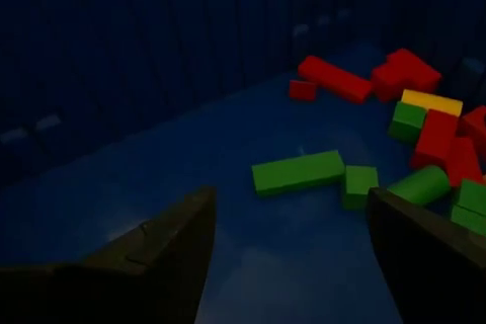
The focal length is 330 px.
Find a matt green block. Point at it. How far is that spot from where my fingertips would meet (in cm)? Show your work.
Where the fingertips would meet: pixel (292, 198), depth ≈ 10.9 cm
Matt green block: pixel (404, 130), depth ≈ 34.2 cm
Forward = object depth − fingertip depth = 34.2 − 10.9 = 23.3 cm
Right of the fingertips ≈ 14.0 cm
Down from the fingertips ≈ -3.2 cm
Distance = √(forward² + right² + down²) = √(23.3² + 14.0² + (-3.2)²) = 27.4 cm
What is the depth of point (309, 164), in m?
0.324
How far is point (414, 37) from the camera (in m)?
0.388
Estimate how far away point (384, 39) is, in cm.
43.2
